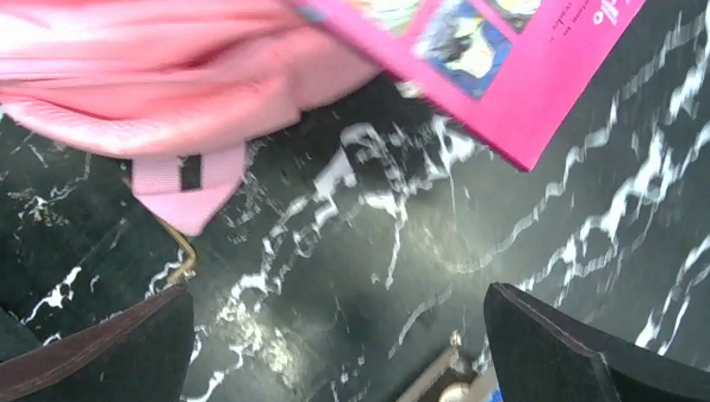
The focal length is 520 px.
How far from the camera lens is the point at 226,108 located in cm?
23.2

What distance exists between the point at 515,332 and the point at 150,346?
84 millimetres

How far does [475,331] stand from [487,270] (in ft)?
0.114

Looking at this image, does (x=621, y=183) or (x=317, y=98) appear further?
(x=621, y=183)

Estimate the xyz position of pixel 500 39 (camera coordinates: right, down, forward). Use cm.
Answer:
(4.3, -4.8, 15.7)

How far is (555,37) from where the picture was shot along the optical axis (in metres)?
0.168

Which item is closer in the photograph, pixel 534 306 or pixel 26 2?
pixel 534 306

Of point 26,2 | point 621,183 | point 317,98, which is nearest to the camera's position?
point 26,2

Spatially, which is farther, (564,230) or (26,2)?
(564,230)

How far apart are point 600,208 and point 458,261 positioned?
8.8 cm

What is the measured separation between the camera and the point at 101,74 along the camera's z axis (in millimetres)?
225

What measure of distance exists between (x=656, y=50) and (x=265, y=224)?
249 mm

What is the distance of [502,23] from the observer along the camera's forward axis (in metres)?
0.155

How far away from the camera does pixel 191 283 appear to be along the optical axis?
0.284 meters

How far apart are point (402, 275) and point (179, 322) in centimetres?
17.3

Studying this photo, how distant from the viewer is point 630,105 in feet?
0.994

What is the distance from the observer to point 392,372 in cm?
28.5

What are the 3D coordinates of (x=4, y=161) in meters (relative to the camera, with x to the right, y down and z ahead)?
(-0.197, -0.022, 0.285)

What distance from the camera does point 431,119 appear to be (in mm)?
297

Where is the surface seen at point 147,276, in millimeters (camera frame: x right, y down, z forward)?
(-116, 42, 283)

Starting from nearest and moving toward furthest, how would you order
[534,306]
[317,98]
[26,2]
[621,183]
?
[534,306] → [26,2] → [317,98] → [621,183]

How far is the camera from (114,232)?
0.284 metres

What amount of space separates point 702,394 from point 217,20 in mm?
218
